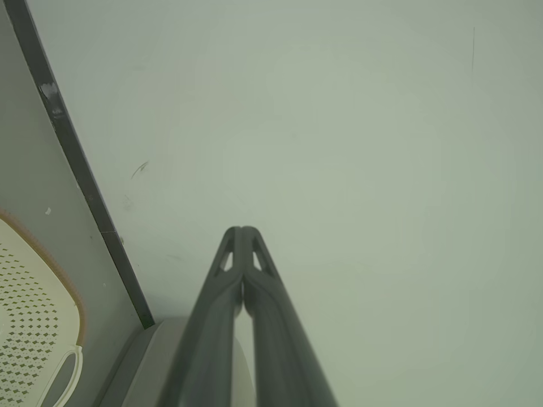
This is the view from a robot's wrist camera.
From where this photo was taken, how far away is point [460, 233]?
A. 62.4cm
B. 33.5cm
A. 62.4cm
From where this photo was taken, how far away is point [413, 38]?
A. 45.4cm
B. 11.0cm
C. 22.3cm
A. 45.4cm
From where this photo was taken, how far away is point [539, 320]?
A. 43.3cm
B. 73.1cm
B. 73.1cm
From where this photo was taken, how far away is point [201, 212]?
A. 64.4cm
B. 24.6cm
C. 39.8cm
A. 64.4cm
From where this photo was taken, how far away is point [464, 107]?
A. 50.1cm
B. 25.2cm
A. 50.1cm
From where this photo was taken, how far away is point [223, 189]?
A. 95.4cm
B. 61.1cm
B. 61.1cm
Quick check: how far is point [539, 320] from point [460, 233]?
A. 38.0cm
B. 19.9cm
A. 38.0cm
